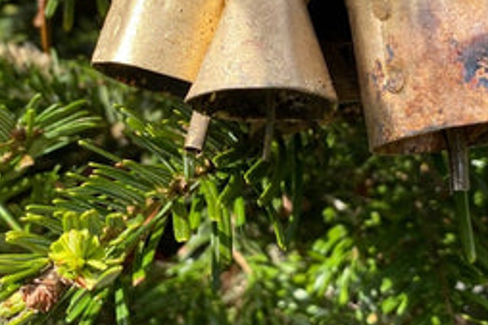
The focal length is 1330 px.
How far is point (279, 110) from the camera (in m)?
0.34
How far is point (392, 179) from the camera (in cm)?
44.3
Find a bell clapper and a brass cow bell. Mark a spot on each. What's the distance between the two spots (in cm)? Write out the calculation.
Bell clapper: pixel (269, 125), depth ≈ 32.8 cm
Brass cow bell: pixel (264, 39), depth ≈ 30.1 cm
Gap in the image plane ≈ 2.0 cm
Depth gap = 32.8 - 30.1 = 2.7 cm
Total distance = sqrt(gap in the image plane^2 + depth gap^2) = sqrt(2.0^2 + 2.7^2) = 3.4 cm
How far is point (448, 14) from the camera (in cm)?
29.8
